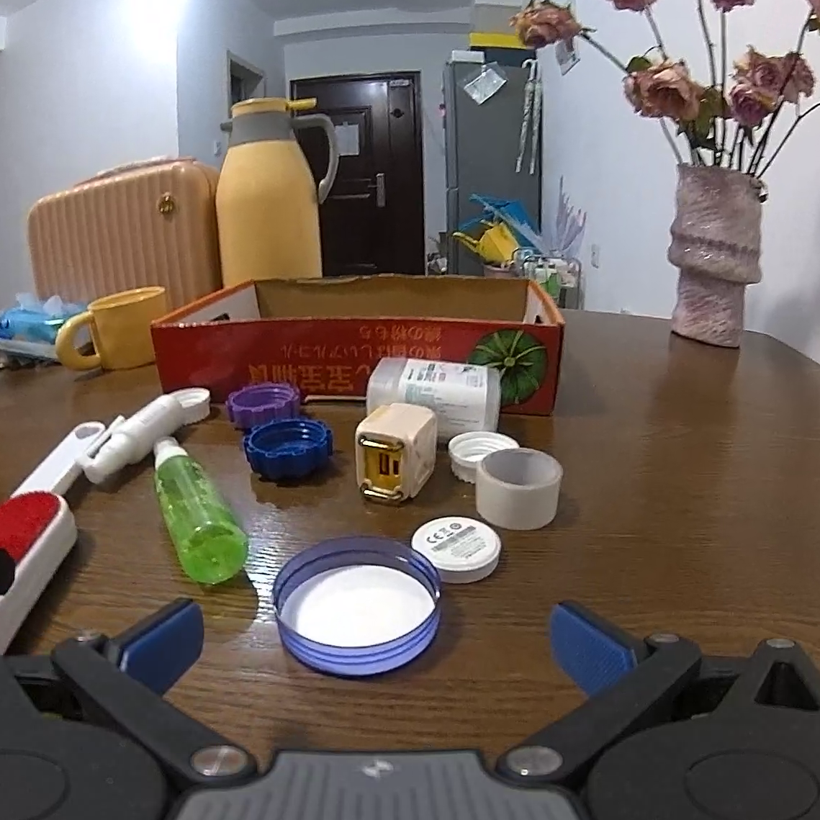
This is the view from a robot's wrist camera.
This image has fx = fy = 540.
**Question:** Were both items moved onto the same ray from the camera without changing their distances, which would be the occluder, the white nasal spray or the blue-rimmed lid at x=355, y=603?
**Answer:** the blue-rimmed lid

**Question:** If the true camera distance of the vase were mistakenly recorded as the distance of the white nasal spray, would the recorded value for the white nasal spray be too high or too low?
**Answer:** too high

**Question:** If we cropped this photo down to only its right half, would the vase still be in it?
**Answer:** yes

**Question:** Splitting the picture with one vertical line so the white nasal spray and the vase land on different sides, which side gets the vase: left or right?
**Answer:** right

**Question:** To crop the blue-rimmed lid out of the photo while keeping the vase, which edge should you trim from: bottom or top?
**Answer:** bottom

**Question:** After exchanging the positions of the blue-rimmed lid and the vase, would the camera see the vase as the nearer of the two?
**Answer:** yes

